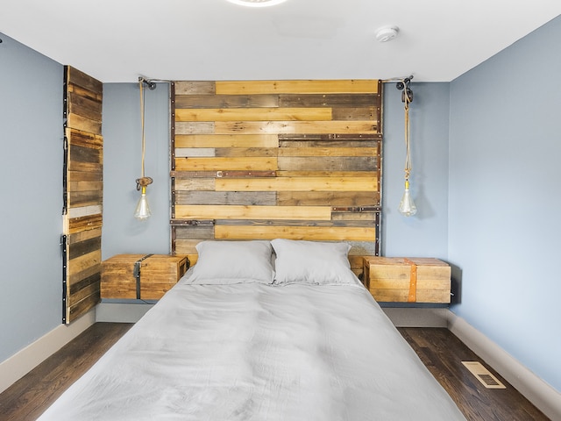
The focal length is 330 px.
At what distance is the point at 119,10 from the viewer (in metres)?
1.98

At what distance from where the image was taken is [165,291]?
3.03 meters

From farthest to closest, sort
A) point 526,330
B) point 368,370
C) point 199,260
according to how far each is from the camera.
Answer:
1. point 199,260
2. point 526,330
3. point 368,370

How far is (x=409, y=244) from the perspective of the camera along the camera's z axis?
337 centimetres

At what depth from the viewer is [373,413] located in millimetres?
1176

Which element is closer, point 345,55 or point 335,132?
point 345,55

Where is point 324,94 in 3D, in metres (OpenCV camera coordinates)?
(0.45, -1.17, 3.30)

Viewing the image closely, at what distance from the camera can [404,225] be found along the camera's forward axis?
3.37 metres

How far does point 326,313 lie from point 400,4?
192cm

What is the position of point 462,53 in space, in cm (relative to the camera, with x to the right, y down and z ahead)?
(144, -125, 260)

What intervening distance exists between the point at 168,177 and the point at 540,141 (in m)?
3.14

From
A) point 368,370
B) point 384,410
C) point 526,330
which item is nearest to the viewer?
point 384,410

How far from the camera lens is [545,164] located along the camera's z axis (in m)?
2.15

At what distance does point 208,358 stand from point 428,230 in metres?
2.64

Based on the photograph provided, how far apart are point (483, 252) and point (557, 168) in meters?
0.96

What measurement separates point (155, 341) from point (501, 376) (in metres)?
2.49

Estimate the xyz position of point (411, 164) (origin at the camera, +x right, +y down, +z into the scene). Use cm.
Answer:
(134, -47, 335)

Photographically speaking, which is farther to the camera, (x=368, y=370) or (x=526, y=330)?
(x=526, y=330)

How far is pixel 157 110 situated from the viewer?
3383 mm

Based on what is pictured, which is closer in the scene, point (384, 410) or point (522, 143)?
point (384, 410)

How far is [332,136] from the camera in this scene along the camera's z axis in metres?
3.28

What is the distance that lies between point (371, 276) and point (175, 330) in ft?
6.09

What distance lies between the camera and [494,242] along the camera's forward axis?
265cm
